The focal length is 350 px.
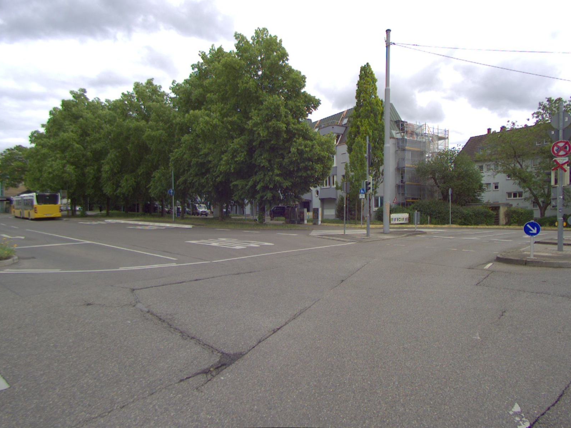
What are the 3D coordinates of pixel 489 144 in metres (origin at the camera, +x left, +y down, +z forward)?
(-30.93, -10.04, 53.24)

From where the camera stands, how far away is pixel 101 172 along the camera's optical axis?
4121 centimetres

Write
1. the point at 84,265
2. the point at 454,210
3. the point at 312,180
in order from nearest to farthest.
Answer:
the point at 84,265 → the point at 312,180 → the point at 454,210

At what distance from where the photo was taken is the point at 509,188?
50541 millimetres

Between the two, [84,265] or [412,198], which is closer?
[84,265]

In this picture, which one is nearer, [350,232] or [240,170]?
[350,232]

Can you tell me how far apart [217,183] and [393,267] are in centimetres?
2213

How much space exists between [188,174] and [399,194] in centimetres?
2578

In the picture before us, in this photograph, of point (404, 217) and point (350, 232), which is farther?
point (404, 217)

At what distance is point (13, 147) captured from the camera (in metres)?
67.6

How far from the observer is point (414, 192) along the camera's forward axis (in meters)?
43.0

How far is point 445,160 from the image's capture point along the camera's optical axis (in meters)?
37.4

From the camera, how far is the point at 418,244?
1450cm

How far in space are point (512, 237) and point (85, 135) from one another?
4813 cm

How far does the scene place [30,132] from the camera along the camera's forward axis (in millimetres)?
45961

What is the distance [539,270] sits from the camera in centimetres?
863

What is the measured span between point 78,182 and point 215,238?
113ft

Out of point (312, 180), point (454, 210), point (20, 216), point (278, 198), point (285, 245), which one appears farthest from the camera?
point (20, 216)

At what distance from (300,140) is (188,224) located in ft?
35.4

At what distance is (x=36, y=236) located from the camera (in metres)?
18.8

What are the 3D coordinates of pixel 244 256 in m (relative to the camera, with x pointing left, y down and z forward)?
(1.31, 1.30, 11.20)

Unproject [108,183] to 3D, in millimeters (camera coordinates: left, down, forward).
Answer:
(20441, -3427, 40680)

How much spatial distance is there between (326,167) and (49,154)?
33.7 m
